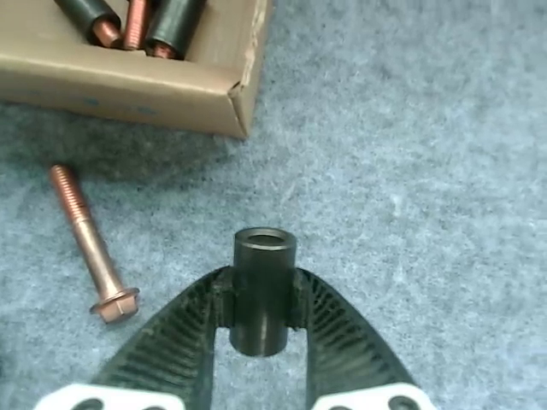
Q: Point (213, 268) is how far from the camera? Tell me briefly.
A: It's about 6.7 inches away.
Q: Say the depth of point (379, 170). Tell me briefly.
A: 6.9 inches, roughly.
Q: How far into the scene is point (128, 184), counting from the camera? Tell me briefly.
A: 6.9 inches.
